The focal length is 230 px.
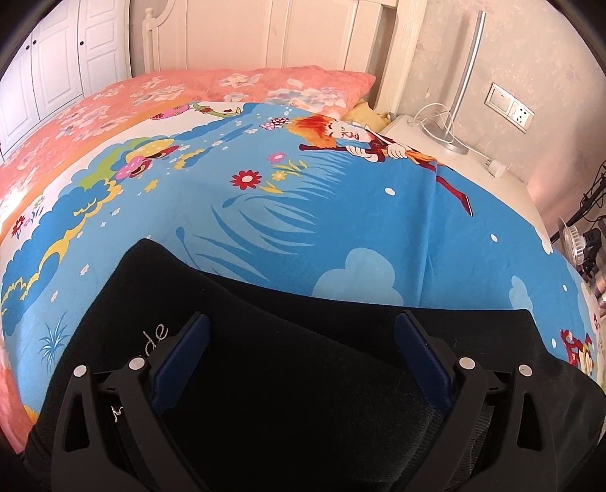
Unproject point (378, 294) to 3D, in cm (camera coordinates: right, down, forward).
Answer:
(5.3, 3.1, 16.1)

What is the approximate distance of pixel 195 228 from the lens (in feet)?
0.606

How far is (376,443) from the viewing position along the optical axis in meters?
0.078

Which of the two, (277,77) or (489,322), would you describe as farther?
(277,77)

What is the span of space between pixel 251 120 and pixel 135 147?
0.210 metres

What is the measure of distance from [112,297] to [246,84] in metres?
0.631

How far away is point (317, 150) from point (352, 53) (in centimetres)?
56.1

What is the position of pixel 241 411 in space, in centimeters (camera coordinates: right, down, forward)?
(-2.9, 7.4, 8.7)

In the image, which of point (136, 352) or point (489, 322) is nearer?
point (136, 352)

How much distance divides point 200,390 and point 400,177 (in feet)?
0.951

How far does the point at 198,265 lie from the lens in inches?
6.40

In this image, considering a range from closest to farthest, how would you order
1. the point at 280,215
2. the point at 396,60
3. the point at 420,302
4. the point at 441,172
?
the point at 420,302
the point at 280,215
the point at 441,172
the point at 396,60

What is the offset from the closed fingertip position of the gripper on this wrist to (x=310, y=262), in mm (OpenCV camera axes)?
(3, -28, 43)

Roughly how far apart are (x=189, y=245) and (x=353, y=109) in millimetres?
519

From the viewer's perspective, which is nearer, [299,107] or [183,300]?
[183,300]

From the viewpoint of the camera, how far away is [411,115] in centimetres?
61.4

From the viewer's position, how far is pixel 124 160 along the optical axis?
265 millimetres

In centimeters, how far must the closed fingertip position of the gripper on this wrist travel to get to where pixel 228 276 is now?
6.5

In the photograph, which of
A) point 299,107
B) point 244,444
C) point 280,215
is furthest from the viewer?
point 299,107

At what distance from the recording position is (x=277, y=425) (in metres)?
0.084

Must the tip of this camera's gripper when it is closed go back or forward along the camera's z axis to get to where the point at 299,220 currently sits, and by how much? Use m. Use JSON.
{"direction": "forward", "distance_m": 0.068}

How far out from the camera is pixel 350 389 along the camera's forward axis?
9.3 cm

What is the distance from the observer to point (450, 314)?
127 mm

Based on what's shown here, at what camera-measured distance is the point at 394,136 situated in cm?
45.2

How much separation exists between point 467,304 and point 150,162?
40.5 cm

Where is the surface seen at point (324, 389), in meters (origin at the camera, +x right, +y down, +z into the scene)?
(0.009, 0.063, 0.093)

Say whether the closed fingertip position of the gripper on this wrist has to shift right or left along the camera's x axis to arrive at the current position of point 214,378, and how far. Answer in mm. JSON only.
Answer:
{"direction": "left", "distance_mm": 44}
